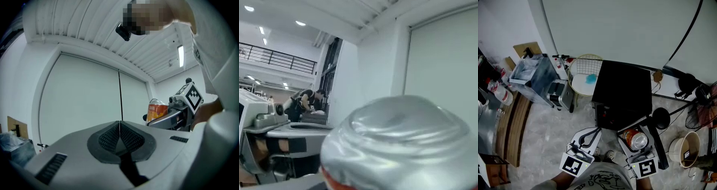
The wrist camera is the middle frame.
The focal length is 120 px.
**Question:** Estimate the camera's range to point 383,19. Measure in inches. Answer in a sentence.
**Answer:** Relative to the camera, point 383,19 sits at a depth of 67.5 in.

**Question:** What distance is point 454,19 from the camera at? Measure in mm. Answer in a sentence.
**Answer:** The depth of point 454,19 is 953 mm.

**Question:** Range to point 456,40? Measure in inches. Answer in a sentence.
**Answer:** The range from the camera to point 456,40 is 35.7 in.

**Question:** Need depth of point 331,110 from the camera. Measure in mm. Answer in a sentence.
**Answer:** From the viewpoint of this photo, point 331,110 is 3201 mm away.

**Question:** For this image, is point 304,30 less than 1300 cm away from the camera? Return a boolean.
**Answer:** true

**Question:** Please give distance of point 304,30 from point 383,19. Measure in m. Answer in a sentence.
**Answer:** The distance of point 304,30 from point 383,19 is about 6.537 m.

